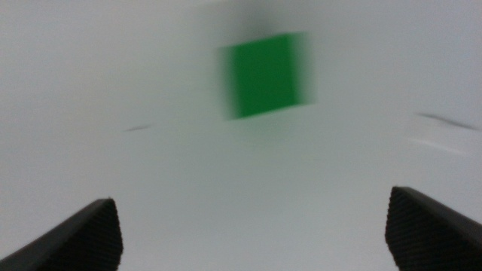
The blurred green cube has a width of 4.6 cm.
